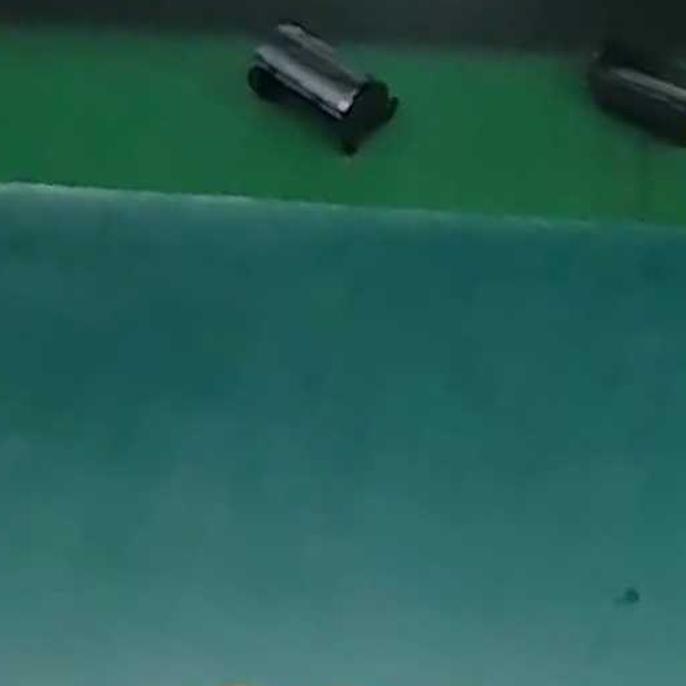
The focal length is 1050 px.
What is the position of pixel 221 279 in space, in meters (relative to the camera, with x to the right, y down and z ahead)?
(-0.058, -0.031, 0.509)

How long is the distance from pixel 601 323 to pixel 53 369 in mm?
255

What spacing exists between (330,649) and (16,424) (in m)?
0.17

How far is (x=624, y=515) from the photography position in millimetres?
443

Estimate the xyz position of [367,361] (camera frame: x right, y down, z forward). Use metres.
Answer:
(0.012, 0.009, 0.483)

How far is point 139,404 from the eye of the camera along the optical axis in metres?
0.48

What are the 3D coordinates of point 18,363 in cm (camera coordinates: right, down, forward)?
(-14.7, 1.0, 48.3)

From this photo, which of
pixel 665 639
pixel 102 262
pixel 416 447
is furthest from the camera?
pixel 102 262

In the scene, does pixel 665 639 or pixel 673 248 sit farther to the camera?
pixel 673 248

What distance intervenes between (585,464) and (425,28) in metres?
0.45

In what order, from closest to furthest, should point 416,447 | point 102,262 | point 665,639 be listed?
point 665,639
point 416,447
point 102,262

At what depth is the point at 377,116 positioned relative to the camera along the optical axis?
56.9cm

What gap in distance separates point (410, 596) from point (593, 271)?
7.29 inches

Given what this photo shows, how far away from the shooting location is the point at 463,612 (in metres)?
0.43

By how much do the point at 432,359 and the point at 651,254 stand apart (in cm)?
13.0

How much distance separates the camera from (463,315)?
0.48 metres

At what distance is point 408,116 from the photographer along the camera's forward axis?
58.1 centimetres

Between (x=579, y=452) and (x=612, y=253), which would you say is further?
(x=612, y=253)

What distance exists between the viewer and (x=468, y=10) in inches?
31.10

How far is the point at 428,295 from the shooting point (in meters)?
0.49

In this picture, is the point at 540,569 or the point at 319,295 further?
the point at 319,295

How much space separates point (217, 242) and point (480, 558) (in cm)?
20.2

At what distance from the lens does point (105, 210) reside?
52.2 cm
